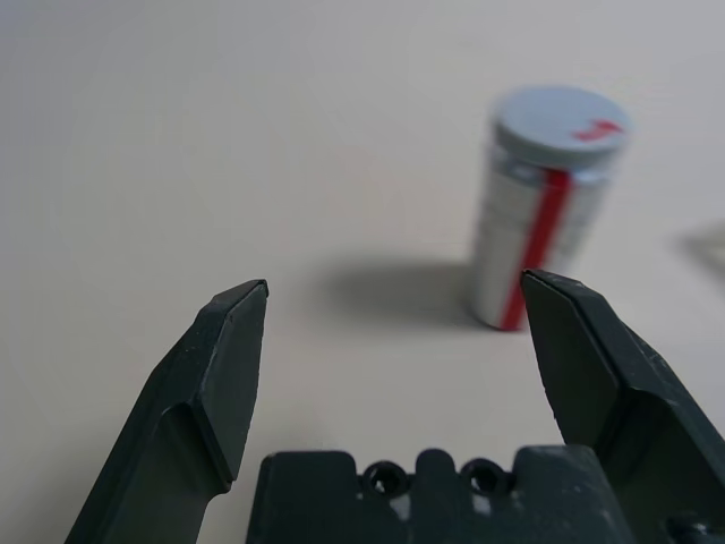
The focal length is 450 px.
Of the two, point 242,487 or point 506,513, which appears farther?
point 242,487

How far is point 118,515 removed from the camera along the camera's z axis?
6.3 centimetres

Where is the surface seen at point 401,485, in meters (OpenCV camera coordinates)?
(0.005, 0.029, 0.061)

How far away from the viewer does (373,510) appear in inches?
2.29

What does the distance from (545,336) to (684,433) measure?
0.04 metres

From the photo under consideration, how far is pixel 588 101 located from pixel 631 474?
151 mm

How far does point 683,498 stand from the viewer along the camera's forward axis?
7.0 cm

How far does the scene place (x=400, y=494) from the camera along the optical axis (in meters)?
0.06

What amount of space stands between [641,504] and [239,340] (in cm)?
8.4

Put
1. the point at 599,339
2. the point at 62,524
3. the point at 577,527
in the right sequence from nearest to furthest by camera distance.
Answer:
the point at 577,527
the point at 599,339
the point at 62,524

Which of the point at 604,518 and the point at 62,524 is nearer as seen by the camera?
the point at 604,518

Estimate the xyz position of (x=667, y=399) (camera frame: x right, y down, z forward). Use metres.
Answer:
(0.051, 0.021, 0.074)

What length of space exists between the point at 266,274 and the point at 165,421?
0.21m

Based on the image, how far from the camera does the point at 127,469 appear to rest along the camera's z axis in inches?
2.64

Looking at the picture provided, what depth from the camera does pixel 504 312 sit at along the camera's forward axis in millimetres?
228

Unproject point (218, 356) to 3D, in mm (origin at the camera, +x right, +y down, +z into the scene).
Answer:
(-29, 16, 88)

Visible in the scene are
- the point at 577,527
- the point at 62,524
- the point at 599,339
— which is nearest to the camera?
the point at 577,527

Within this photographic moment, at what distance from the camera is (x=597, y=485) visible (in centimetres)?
6.1

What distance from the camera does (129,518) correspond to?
0.06m

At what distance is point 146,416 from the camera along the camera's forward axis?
7.5cm

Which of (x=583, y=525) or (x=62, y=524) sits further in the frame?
(x=62, y=524)
